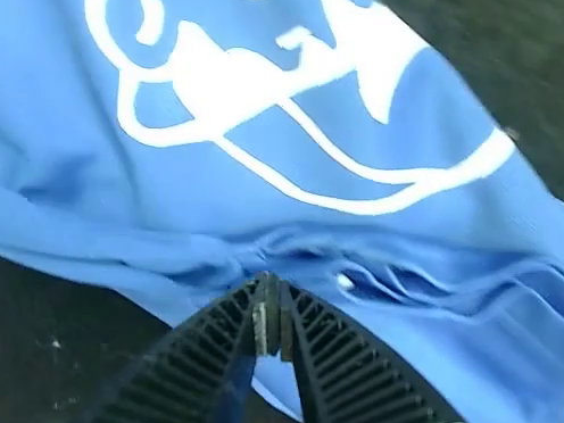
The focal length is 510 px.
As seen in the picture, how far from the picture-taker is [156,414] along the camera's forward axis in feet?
0.280

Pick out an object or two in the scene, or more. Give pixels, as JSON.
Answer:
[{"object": "shirt", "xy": [391, 262]}]

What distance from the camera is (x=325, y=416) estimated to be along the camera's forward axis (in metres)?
0.086

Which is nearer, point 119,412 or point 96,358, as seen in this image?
point 119,412

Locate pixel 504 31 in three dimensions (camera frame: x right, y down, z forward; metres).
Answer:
(0.064, -0.052, 0.148)

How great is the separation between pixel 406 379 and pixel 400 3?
4.11 inches

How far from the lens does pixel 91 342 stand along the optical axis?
199 mm

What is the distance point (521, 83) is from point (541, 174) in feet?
0.101

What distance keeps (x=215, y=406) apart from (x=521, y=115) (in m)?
0.126

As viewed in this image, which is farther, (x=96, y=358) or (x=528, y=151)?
(x=96, y=358)

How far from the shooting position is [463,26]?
14.8 cm

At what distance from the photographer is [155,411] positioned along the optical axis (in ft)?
0.283

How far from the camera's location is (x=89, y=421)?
8.3 centimetres

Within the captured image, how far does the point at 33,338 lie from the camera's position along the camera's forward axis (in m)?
0.199

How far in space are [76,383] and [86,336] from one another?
0.023 metres

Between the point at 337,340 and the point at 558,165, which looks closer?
the point at 337,340

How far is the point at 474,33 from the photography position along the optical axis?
0.148 meters

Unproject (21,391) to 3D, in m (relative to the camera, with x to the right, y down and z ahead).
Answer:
(-0.103, 0.072, 0.209)
